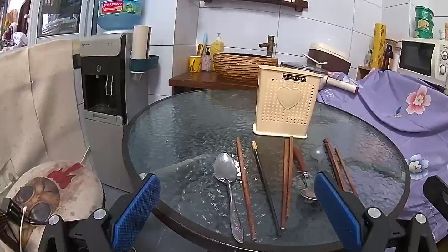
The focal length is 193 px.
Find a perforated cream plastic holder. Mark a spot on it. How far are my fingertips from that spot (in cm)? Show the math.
Where the fingertips would meet: pixel (237, 168), depth ≈ 13.1 cm
Perforated cream plastic holder: pixel (285, 102), depth ≈ 41.6 cm
Forward = object depth - fingertip depth = 41.6 - 13.1 = 28.5 cm
Right of the fingertips ≈ 10.6 cm
Down from the fingertips ≈ -7.0 cm
Straight-line distance = √(forward² + right² + down²) = √(28.5² + 10.6² + (-7.0)²) = 31.2 cm
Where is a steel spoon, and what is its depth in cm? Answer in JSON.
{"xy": [227, 180], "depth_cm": 28.3}
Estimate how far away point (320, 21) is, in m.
1.201
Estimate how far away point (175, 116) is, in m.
0.505
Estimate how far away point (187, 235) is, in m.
0.195
